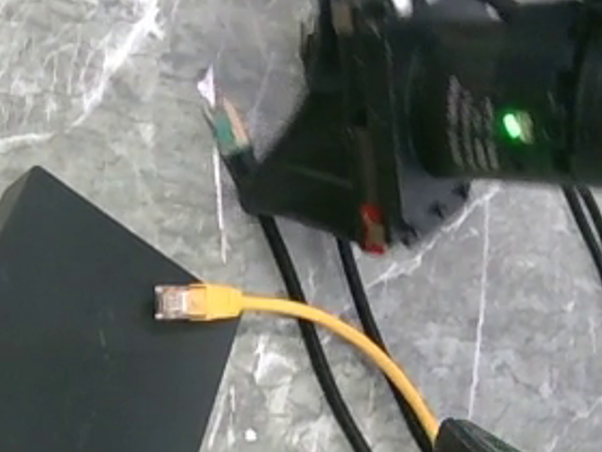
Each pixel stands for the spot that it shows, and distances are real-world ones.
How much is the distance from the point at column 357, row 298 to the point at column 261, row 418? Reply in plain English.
Estimated: 9.0 centimetres.
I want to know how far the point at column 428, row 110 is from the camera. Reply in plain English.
29.1 centimetres from the camera.
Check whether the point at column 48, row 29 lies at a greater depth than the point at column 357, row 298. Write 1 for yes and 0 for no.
0
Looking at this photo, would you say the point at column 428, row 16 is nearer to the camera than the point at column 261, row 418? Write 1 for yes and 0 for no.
1
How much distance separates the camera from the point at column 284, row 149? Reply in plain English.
Roughly 35.7 centimetres from the viewpoint.
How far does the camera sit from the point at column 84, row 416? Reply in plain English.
I'd say 26.7 centimetres.
